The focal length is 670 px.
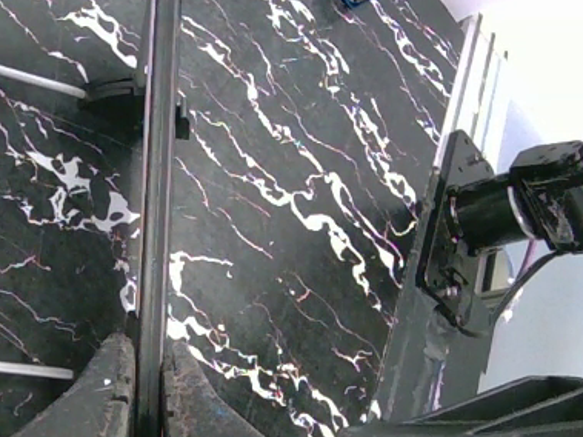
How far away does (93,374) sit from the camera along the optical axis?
106 millimetres

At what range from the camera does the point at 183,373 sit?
0.11 m

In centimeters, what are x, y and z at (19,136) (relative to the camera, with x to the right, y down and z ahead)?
(-14.2, -4.4, 33.4)

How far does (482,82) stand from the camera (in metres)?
0.79

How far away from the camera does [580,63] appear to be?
840 mm

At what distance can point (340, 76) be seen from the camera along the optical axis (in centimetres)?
58.2

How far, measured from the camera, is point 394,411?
1.671ft

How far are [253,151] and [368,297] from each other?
0.481 ft

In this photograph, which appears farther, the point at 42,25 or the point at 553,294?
the point at 553,294

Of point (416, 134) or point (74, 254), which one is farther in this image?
point (416, 134)

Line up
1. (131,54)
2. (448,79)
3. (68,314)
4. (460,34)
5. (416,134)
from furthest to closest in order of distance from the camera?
(460,34)
(448,79)
(416,134)
(131,54)
(68,314)

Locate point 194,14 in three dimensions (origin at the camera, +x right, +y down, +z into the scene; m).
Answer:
(-0.068, -0.140, 0.466)

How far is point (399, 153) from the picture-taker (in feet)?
2.03

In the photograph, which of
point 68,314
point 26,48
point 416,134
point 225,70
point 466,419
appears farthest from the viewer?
point 416,134

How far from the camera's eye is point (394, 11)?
2.255 feet

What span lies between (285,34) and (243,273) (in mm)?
210

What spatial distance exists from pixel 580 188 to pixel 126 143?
349 mm

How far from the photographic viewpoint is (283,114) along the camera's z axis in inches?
20.03

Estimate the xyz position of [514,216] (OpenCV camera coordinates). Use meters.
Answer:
(0.182, 0.000, 0.605)

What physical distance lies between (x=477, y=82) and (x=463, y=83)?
0.03 meters

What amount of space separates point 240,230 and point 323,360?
0.358ft

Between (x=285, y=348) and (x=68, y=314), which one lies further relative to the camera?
(x=285, y=348)

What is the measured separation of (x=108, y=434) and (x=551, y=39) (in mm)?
833
